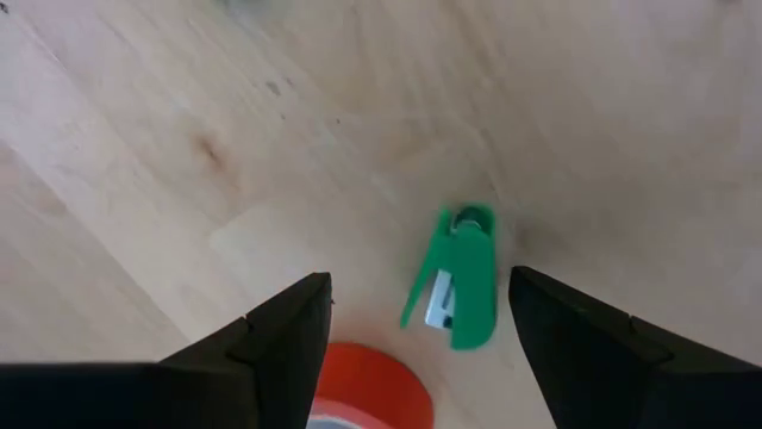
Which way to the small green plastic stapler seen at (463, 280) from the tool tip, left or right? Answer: Right.
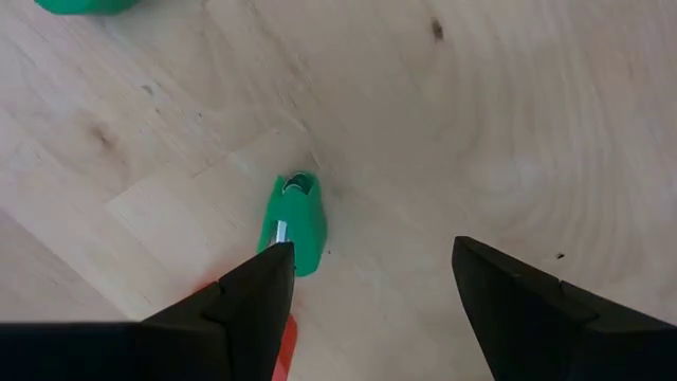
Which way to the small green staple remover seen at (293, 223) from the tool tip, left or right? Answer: Left.
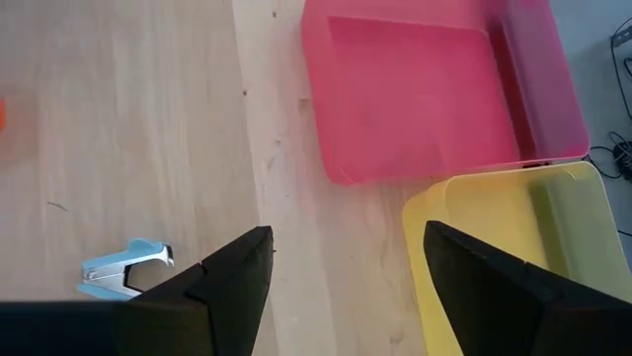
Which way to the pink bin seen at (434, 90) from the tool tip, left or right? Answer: Right.
